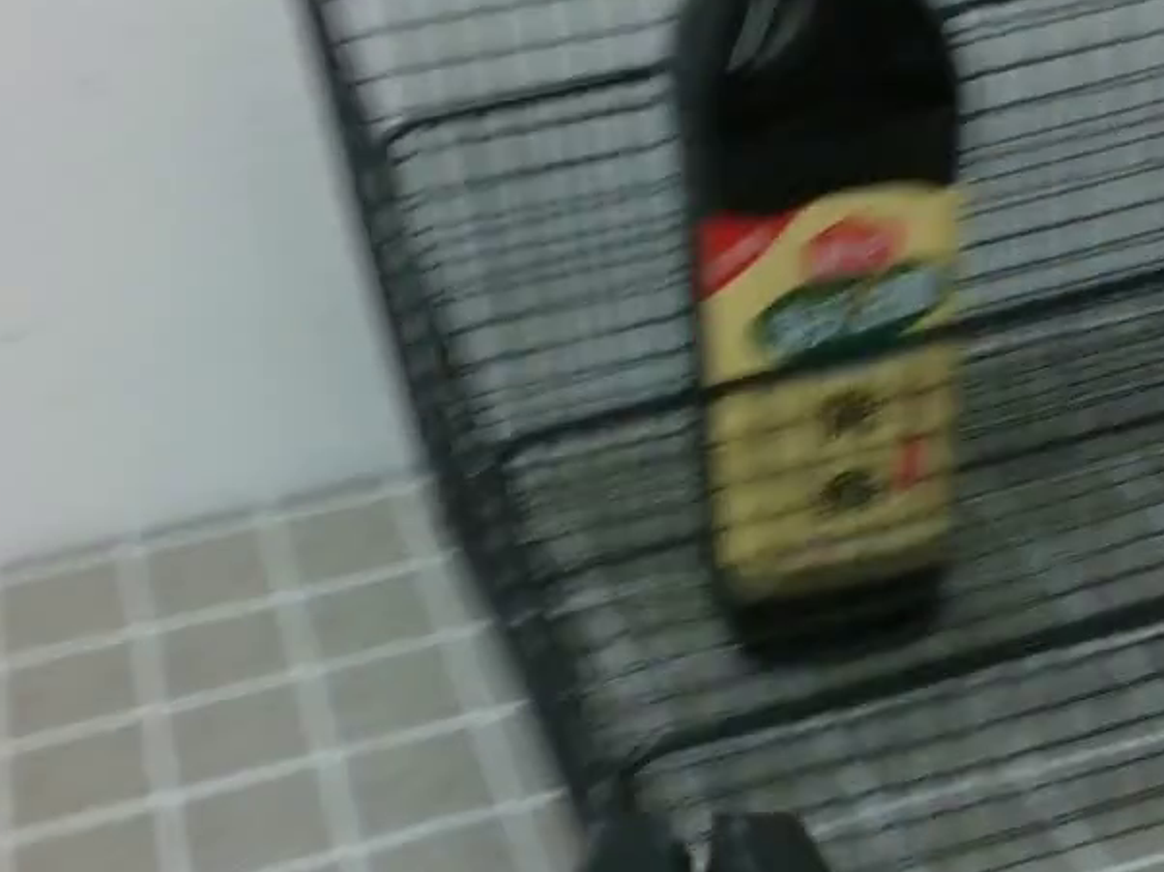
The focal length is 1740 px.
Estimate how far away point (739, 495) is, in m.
0.445
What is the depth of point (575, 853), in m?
0.498
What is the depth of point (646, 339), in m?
0.632
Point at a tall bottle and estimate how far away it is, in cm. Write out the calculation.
Position in the image: (816, 74)
Opposite edges: (691, 226), (958, 222)
Apparent size = sqrt((958 - 691)**2 + (226 - 222)**2) = 267 px
Physical size ~ 6.3 cm
Distance from the camera = focal length * physical size / apparent size = 1740 * 6.3 / 267 = 41.1 cm
